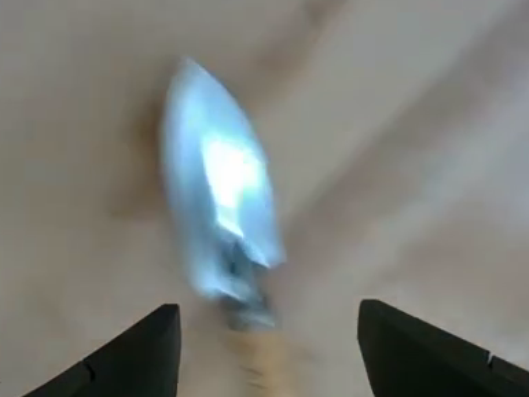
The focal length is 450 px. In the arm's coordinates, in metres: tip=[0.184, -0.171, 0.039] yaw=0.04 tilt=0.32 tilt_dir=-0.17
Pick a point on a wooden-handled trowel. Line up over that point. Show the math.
Wooden-handled trowel: pixel (217, 194)
Where the gripper would land: (220, 254)
Offset right in the image ≈ -0.001 m
Offset up in the image ≈ 0.021 m
Image right, in the arm's axes = (cos(yaw), sin(yaw)) = (cos(0.04), sin(0.04)) = (0.999, 0.040)
Image up, in the arm's axes = (-sin(yaw), cos(yaw)) = (-0.040, 0.999)
Move = offset right * image right + offset up * image up = -0.001 * (0.999, 0.040) + 0.021 * (-0.040, 0.999) = (-0.002, 0.021) m
Target = tip + move = (0.184, -0.171) + (-0.002, 0.021) = (0.182, -0.150) m
Distance to move = sqrt((-0.002)^2 + 0.021^2) = 0.021 m
Already lined up (within 0.02 m)? 0.021 >= 0.02, so no
